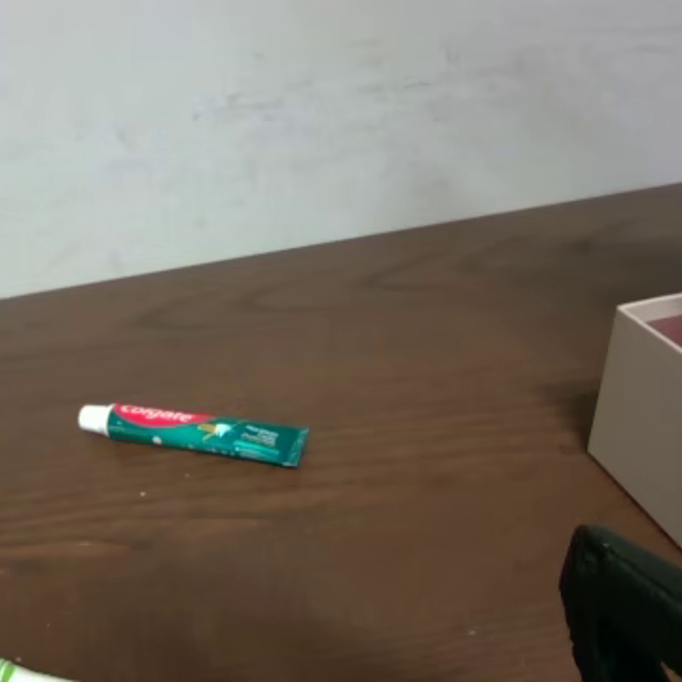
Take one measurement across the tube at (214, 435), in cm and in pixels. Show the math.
Real size ≈ 14.5 cm
Opposite edges: (80, 416), (302, 448)
Size in the image = sqrt((302 - 80)^2 + (448 - 416)^2) = 224 px
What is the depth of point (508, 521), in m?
0.31
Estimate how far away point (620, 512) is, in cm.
30.4
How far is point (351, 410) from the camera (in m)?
0.40
